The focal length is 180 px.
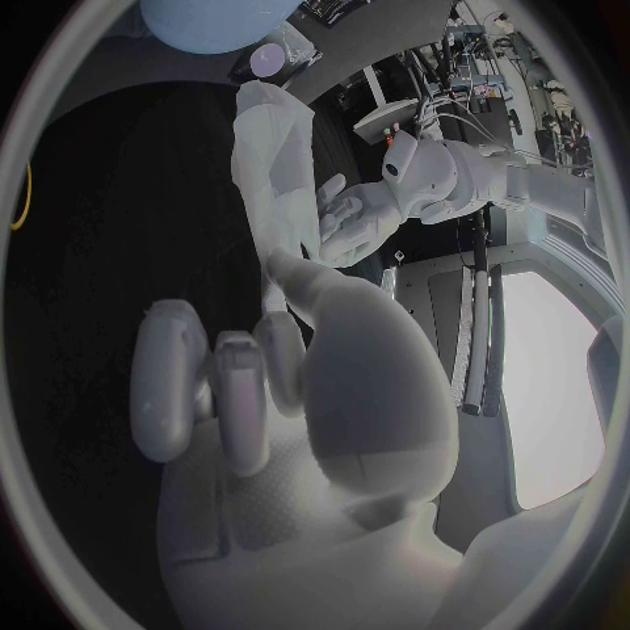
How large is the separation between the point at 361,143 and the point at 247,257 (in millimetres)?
2533

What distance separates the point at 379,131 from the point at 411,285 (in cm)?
167.7

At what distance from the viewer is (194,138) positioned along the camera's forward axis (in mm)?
423

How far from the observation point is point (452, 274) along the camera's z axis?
2004mm

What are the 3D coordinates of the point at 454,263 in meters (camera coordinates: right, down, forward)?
(2.196, -0.628, 2.118)

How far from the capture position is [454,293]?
1790 millimetres

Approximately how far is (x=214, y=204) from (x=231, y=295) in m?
0.27

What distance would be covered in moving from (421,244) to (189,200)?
304.6 centimetres

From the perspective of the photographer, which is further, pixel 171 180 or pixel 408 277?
pixel 408 277

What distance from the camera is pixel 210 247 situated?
1.666 feet

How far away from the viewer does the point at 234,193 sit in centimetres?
58.7

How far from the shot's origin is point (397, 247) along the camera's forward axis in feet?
8.77

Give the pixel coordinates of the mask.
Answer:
(272, 172)

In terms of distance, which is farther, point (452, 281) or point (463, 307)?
point (452, 281)

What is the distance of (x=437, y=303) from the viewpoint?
1.84m

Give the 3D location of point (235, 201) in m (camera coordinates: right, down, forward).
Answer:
(-0.288, -0.350, 0.593)

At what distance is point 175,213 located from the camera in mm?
398
